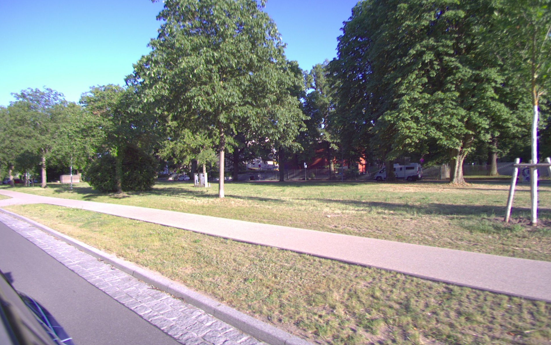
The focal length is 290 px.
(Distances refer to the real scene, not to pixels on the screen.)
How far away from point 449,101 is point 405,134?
3461 millimetres

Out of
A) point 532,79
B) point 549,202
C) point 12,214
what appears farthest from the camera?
point 12,214

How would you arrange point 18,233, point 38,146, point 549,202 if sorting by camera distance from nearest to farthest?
point 18,233, point 549,202, point 38,146

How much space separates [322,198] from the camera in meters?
13.5

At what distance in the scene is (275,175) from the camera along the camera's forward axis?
7313 centimetres

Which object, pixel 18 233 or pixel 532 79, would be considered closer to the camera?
pixel 532 79

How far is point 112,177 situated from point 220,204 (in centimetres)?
1217

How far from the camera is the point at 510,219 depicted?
260 inches

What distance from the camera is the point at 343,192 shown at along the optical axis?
17.8m

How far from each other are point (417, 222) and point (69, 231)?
28.5 ft

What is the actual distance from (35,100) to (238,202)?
32897 millimetres

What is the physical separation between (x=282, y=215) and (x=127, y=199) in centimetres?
1136

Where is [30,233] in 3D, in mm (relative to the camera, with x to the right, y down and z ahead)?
(-6597, 1600, 7653)

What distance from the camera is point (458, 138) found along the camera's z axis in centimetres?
1765

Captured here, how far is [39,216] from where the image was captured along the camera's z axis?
1034 cm

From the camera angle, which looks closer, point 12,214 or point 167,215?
point 167,215

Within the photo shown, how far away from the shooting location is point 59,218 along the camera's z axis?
10.0 meters

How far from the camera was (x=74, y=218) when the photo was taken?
9.64 m

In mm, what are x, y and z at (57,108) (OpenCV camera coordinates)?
(-23401, -6693, 30483)

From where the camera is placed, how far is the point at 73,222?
353 inches

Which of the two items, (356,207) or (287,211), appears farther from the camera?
(356,207)

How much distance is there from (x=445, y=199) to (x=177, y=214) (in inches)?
416

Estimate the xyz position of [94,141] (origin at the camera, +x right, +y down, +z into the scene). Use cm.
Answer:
(-1010, -170, 1584)
